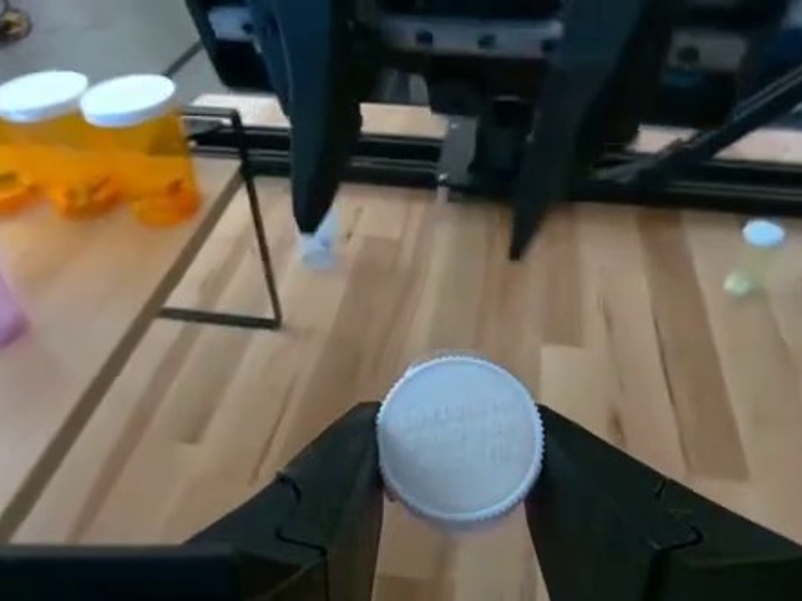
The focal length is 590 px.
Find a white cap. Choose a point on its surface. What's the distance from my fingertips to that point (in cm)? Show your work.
Where the fingertips would meet: pixel (461, 433), depth ≈ 11.0 cm
White cap: pixel (458, 440), depth ≈ 9.4 cm
Ahead = object depth - fingertip depth = 9.4 - 11.0 = -1.6 cm
Right of the fingertips ≈ -0.2 cm
Down from the fingertips ≈ -0.1 cm
Distance = sqrt(ahead^2 + right^2 + down^2) = sqrt((-1.6)^2 + (-0.2)^2 + (-0.1)^2) = 1.6 cm
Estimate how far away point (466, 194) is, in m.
0.590
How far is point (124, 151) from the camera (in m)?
0.294
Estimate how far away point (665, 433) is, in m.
0.391
